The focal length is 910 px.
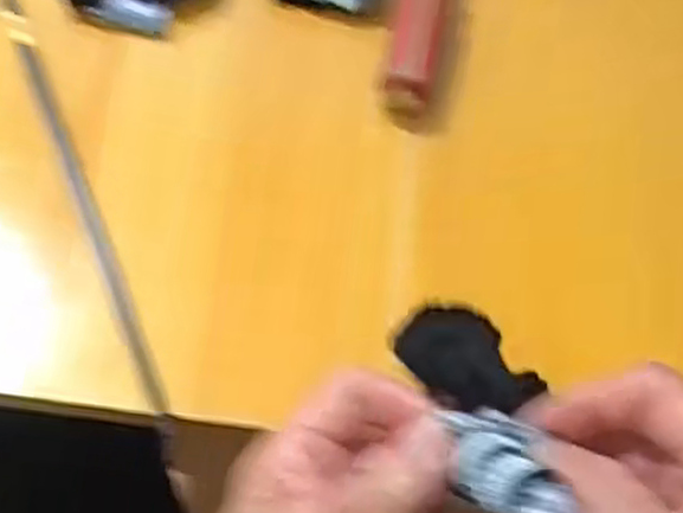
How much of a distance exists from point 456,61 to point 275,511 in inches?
9.75

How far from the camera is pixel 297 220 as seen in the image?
378 mm

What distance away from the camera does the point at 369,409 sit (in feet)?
0.986

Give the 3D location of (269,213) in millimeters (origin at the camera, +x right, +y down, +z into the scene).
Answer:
(-30, -18, 378)

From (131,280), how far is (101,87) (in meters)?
0.105

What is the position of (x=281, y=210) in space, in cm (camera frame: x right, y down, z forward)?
(-2.5, -1.9, 37.9)

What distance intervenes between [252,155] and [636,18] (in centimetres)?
22.0

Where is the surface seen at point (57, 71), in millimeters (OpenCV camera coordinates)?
(-130, -84, 408)

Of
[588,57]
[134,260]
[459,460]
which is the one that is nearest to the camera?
[459,460]

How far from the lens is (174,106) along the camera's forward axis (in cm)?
41.4

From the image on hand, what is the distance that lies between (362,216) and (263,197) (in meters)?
0.043

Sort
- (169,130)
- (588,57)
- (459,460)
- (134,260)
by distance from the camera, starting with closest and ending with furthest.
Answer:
(459,460) → (134,260) → (169,130) → (588,57)

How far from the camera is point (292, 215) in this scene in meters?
0.379

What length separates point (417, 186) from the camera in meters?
0.394

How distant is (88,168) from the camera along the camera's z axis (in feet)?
1.250

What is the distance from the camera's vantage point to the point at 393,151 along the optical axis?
39.3cm

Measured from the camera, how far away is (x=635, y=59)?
456 millimetres

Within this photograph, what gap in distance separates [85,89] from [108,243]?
0.282 ft

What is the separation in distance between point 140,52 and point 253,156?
8.7 centimetres

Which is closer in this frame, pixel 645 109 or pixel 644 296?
pixel 644 296

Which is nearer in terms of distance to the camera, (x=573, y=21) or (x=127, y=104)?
(x=127, y=104)

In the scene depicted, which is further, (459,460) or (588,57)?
(588,57)

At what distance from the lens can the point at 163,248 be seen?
0.367 m
